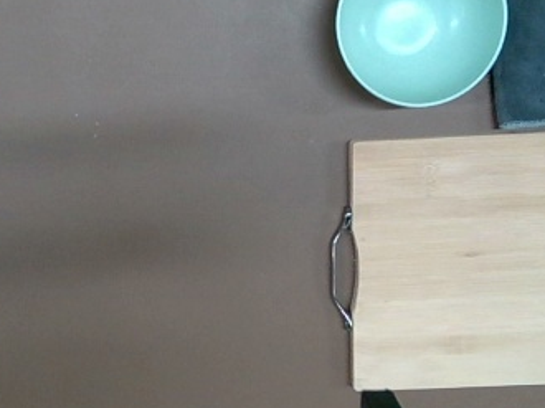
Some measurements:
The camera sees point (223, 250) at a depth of 58.7 centimeters.
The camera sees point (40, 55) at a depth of 53.5 centimeters.
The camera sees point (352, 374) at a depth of 61.8 centimeters.
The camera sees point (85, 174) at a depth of 56.2 centimeters.
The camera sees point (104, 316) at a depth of 59.4 centimeters.
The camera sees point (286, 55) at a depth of 55.1 centimeters.
